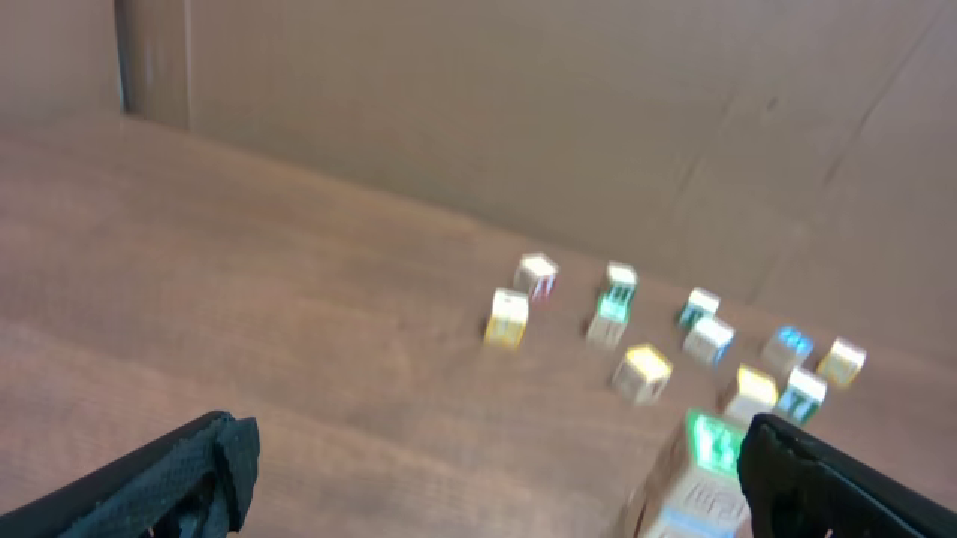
Quick check: width of the picture cube at (639,380)?
(A) 11.7 cm
(B) 6.7 cm
(C) 3.9 cm
C

Tell me the actual length of the yellow cube at (842,363).
(A) 15.2 cm
(B) 8.2 cm
(C) 4.4 cm
C

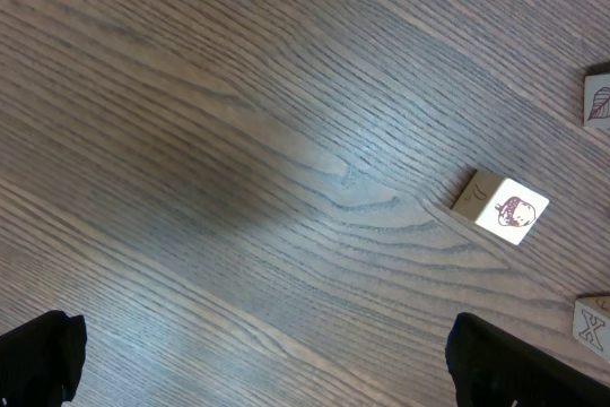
Quick check: width of the face drawing?
(A) 3.1 cm
(B) 7.8 cm
(C) 4.9 cm
(D) 2.0 cm
D

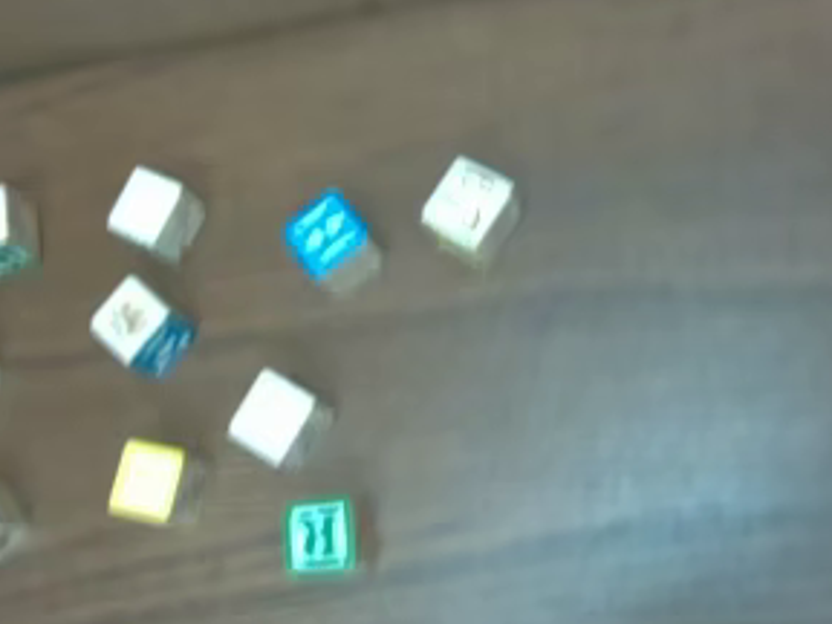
Quick check: width of the teal-and-white cube at (322,521)?
(A) 5.3 cm
(B) 9.1 cm
(C) 3.1 cm
(D) 15.6 cm
C

